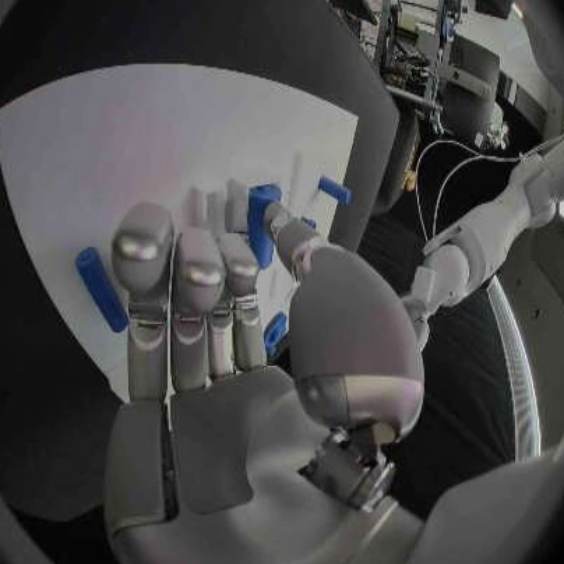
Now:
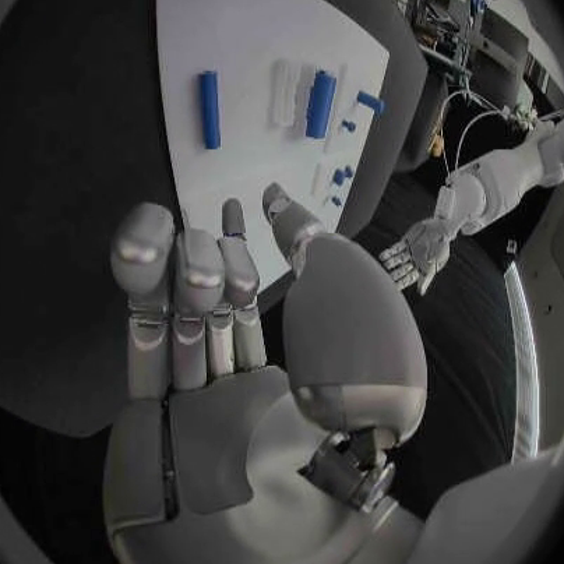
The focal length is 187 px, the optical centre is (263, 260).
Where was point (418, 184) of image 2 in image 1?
[394, 219]
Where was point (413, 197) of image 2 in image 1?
[390, 235]
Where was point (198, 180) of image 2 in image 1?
[120, 347]
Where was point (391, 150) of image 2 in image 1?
[363, 211]
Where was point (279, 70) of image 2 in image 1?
[197, 203]
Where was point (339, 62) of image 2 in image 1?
[291, 154]
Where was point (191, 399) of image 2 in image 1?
on the gripper
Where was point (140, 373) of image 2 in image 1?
on the gripper
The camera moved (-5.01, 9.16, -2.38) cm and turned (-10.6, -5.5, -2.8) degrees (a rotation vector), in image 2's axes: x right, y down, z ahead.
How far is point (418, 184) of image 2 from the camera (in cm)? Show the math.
In image 1: (394, 219)
Lens distortion: too large to triangulate
Depth by eye ≈ 208.6 cm
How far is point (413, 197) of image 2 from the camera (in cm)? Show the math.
In image 1: (390, 235)
Lens distortion: too large to triangulate
Depth by eye ≈ 183.3 cm
